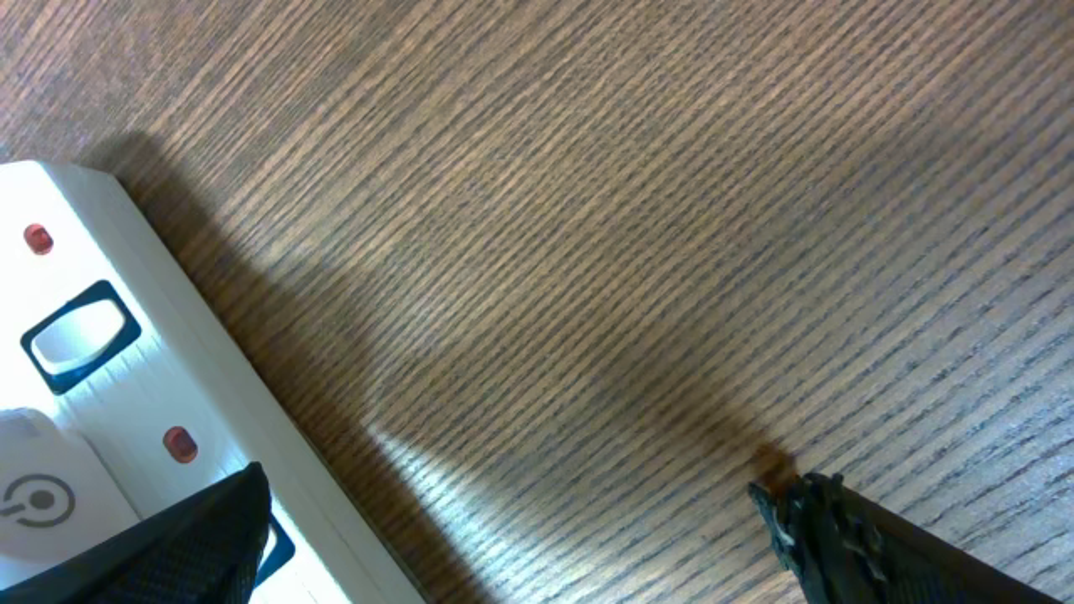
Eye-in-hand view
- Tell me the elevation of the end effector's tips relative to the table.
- 1.6 centimetres
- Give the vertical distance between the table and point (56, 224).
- 1.9 centimetres
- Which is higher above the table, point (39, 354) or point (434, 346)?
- Point (39, 354)
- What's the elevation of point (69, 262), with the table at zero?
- 2.0 centimetres
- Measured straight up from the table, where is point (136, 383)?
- 2.1 centimetres
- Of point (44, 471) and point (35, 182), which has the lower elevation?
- Point (35, 182)
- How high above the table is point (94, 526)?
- 3.9 centimetres
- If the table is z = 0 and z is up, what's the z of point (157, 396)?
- 2.0 centimetres
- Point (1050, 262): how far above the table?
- 0.0 centimetres
